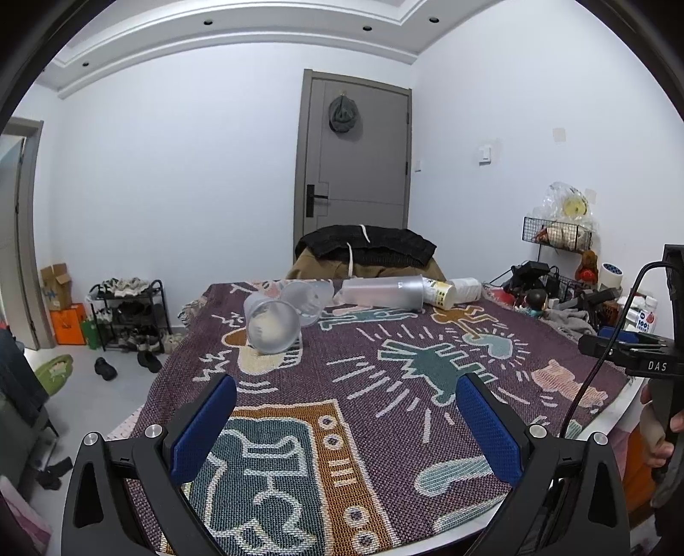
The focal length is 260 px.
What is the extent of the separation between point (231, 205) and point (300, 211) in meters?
0.496

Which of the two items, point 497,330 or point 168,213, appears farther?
point 168,213

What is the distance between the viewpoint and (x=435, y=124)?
145.1 centimetres

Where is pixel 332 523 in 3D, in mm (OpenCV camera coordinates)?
(-9, 177, 149)

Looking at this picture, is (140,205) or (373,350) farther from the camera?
(140,205)

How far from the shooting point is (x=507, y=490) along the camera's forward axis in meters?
0.159

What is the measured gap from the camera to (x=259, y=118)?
146.3 centimetres

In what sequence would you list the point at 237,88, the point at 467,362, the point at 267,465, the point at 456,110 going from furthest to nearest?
the point at 237,88 → the point at 456,110 → the point at 467,362 → the point at 267,465

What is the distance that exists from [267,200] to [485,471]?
1.842 m

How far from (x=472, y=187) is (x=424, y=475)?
1.454 metres

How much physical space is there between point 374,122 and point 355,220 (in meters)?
0.801

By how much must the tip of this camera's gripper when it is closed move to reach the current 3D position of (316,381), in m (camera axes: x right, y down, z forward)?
(-0.036, 0.078, 0.206)

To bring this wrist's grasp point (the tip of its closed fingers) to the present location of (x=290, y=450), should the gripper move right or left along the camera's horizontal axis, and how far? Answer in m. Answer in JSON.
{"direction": "left", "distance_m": 0.053}

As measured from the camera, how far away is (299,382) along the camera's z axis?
0.331 m

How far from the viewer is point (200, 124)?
1349 mm

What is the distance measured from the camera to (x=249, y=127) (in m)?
1.467

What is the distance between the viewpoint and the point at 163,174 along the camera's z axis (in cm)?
139.0

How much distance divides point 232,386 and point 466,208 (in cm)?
153.3

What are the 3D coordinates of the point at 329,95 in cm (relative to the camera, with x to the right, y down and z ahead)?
(-10.7, -147.7, 150.9)

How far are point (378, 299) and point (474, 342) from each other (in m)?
0.239

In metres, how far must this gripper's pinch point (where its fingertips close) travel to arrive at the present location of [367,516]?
0.144

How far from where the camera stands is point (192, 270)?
5.515 feet

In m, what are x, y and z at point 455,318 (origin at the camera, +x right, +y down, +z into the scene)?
(0.253, 0.049, 0.564)

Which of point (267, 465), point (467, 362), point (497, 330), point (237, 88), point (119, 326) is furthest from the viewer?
point (119, 326)

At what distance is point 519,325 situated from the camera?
0.524 m

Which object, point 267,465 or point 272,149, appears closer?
point 267,465

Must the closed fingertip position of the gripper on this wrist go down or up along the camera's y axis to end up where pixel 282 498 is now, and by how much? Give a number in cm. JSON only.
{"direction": "down", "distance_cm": 13.3}
